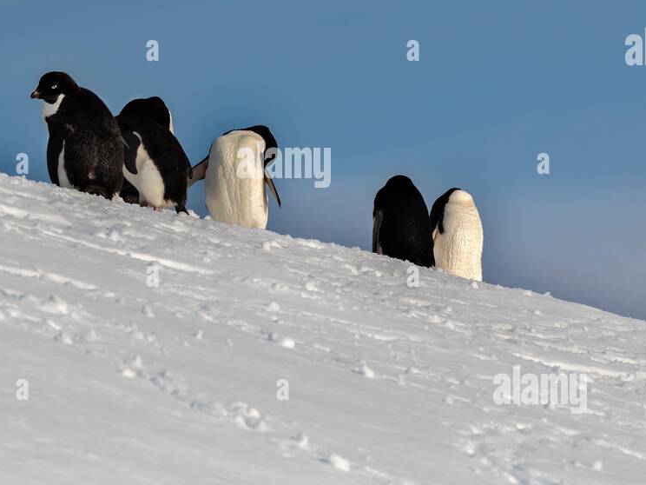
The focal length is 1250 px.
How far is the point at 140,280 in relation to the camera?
7246mm

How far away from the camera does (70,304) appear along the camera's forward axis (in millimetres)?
6035

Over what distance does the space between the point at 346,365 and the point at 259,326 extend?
64 centimetres

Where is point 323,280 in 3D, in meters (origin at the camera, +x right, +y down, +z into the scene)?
(0.00, 0.27, 8.90)

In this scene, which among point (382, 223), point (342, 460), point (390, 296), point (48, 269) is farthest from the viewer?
point (382, 223)

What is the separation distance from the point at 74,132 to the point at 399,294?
8.82 feet

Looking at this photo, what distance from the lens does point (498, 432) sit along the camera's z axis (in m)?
5.76

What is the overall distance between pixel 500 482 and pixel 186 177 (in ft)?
19.6

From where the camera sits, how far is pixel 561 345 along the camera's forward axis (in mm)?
8761

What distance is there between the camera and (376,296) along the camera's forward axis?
347 inches

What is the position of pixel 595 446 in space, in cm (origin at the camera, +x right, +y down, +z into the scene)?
(128, 96, 597)

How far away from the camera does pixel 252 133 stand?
463 inches

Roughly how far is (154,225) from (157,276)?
1683 millimetres

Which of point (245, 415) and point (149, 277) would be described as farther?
point (149, 277)

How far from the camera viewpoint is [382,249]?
11.8 metres

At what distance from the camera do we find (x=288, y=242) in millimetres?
10227

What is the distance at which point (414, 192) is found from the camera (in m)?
11.9

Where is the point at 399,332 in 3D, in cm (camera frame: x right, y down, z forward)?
(47, 55, 775)

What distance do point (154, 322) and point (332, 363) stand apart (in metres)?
0.93

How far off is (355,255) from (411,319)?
214 cm

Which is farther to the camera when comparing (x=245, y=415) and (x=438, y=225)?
(x=438, y=225)

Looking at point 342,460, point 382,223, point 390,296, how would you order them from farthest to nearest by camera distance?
point 382,223, point 390,296, point 342,460
